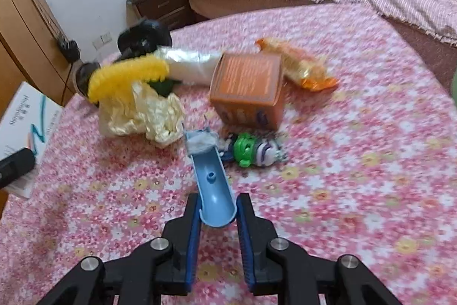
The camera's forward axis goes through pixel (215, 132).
What are the camera-frame x, y, z coordinates of the tissue wad, in inches? The axes are x forward, y left, z up. (7.5, 2.2, 0.9)
From the gripper camera's point of view, where exactly is the snack wrapper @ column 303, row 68? Please answer with x, y, z in inches using the axes x forward, y left, z up. (7.1, -2.9, 2.4)
